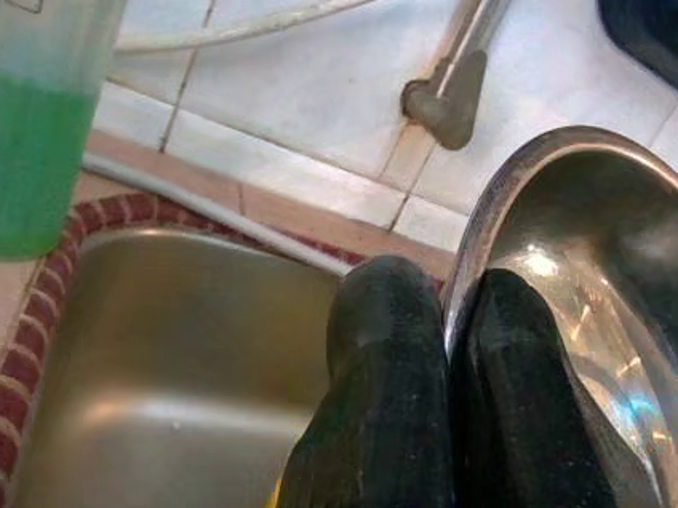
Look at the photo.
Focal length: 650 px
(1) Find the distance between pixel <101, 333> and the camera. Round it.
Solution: Approx. 39 cm
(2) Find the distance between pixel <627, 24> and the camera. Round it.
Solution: Approx. 48 cm
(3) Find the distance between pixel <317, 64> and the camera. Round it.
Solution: Approx. 47 cm
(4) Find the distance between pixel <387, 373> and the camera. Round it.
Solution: Approx. 7 cm
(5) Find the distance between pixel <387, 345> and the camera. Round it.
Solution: Approx. 8 cm
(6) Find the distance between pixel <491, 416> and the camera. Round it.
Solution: Approx. 7 cm
